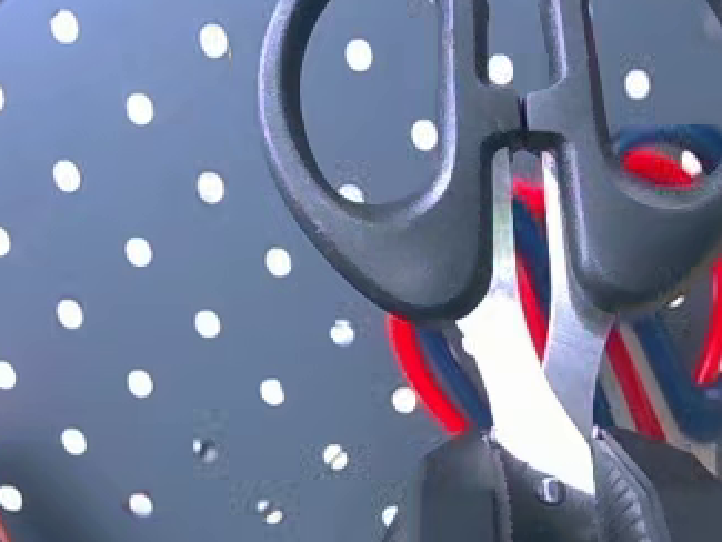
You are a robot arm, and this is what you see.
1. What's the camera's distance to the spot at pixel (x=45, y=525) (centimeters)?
24.4 cm.
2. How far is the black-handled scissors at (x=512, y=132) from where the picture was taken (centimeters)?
10.4 cm.
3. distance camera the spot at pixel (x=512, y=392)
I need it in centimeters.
9.8 cm.
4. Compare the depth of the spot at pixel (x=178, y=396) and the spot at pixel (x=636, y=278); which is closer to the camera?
The spot at pixel (x=636, y=278).
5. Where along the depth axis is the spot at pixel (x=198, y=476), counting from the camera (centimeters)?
23.8 cm.
